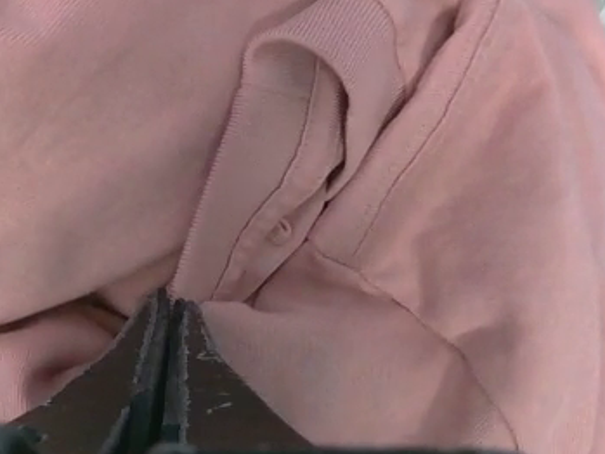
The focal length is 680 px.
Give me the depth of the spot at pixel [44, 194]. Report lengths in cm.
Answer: 12.7 centimetres
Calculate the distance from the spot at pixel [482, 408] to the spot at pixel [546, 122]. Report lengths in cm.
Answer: 7.1 centimetres
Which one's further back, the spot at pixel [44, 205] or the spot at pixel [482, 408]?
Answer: the spot at pixel [482, 408]
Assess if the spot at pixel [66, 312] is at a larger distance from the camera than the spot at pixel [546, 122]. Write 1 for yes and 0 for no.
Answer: 0
